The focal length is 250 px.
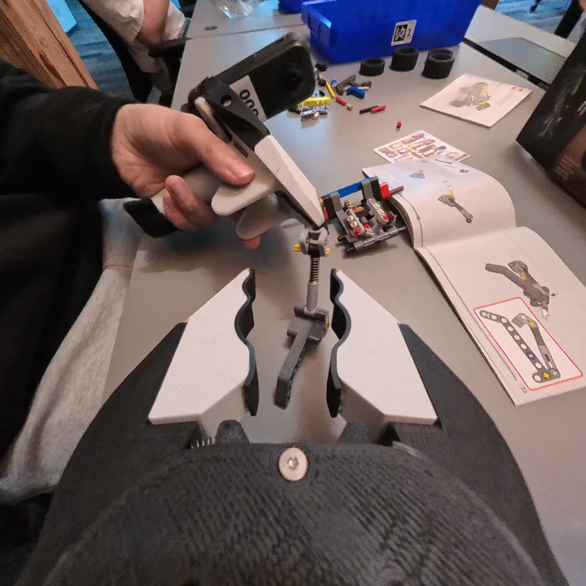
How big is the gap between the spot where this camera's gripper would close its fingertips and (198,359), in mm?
88

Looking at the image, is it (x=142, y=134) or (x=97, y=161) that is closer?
(x=142, y=134)

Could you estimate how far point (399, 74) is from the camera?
43.5 centimetres

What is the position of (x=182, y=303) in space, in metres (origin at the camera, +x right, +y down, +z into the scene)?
(-0.095, 0.009, 0.211)

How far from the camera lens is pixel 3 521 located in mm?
168

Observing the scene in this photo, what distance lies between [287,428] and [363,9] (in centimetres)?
63.2

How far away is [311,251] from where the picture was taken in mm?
154

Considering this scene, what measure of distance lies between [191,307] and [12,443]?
195mm

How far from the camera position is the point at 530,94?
0.37 metres

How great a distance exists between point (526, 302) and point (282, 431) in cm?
20.7

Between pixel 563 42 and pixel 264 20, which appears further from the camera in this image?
pixel 264 20

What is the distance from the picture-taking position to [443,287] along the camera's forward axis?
0.659 feet

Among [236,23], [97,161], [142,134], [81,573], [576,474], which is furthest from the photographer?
[236,23]

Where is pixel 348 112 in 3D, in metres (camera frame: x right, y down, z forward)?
(0.085, -0.274, 0.374)

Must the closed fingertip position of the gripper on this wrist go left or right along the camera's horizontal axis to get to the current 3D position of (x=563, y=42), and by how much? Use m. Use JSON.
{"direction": "right", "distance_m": 0.519}

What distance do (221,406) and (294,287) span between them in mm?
154

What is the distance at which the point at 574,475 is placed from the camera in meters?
0.14

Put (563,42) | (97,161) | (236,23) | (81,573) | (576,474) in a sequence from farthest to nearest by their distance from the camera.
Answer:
(236,23) → (563,42) → (97,161) → (576,474) → (81,573)

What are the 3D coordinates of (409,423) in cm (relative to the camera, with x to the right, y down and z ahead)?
(2.9, 3.3, 6.2)

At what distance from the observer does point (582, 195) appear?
0.24 meters

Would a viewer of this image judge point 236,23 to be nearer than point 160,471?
No

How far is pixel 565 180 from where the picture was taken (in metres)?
0.25

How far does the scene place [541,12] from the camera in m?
2.67

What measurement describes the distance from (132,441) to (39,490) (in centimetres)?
31.6

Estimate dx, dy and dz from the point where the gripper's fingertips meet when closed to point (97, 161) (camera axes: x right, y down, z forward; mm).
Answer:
(-160, -93, 48)

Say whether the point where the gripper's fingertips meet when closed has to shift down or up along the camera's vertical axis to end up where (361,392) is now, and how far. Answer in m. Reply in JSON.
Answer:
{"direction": "down", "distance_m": 0.042}

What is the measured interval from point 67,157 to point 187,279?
0.452 ft
